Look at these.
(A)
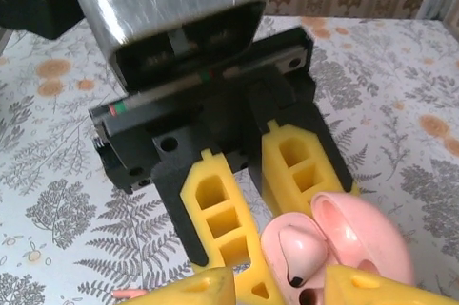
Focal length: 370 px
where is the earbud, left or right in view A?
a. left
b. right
b
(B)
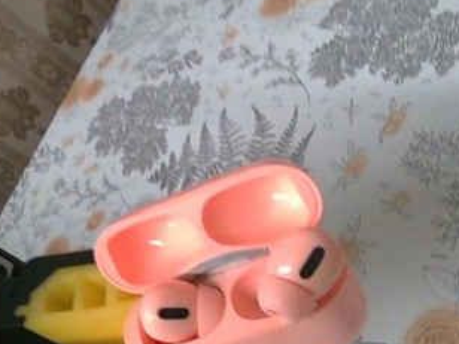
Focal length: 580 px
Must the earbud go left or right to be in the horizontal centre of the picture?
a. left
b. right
a
